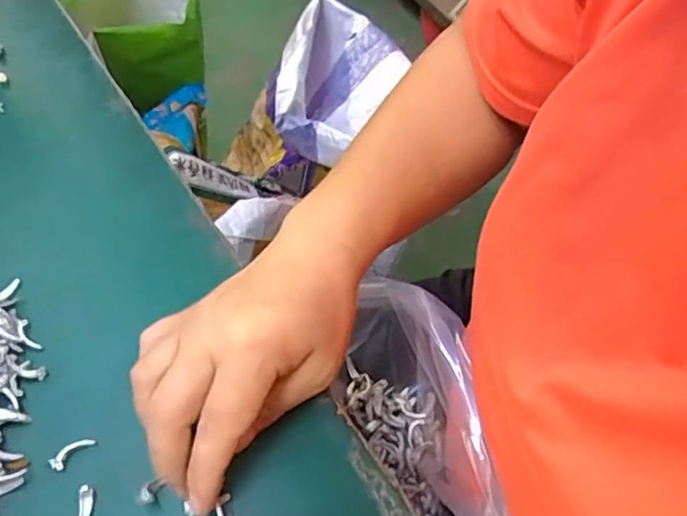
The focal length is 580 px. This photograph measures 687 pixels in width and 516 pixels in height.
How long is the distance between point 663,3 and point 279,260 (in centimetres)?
18.5

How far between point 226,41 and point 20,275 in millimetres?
1181

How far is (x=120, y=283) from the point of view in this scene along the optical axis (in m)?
0.328

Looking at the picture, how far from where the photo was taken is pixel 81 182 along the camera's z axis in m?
0.372

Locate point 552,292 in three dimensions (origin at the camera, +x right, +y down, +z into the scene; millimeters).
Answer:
(80, 13, 225)

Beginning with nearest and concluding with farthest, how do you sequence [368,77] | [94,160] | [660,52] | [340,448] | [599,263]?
[660,52] < [599,263] < [340,448] < [94,160] < [368,77]

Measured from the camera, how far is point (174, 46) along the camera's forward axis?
62.3cm

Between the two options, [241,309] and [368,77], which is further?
[368,77]

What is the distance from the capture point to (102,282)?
327 mm

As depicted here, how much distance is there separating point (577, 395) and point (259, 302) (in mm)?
136

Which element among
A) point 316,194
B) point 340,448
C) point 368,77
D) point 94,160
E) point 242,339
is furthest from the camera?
point 368,77

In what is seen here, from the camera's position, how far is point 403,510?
27.2cm

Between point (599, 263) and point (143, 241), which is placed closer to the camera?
point (599, 263)

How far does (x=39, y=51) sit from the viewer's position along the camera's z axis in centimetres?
42.7

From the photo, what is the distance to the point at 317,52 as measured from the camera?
800 millimetres

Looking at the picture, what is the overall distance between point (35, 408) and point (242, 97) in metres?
1.267

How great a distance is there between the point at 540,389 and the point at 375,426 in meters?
0.172

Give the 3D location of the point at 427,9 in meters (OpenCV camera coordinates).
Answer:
(0.184, -0.547, 1.294)

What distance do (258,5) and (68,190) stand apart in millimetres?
1215

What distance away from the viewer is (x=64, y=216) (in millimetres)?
355

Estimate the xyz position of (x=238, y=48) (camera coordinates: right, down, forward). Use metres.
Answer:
(-0.254, -0.505, 1.407)

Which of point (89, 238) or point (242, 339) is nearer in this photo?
point (242, 339)

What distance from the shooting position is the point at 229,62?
1.400m
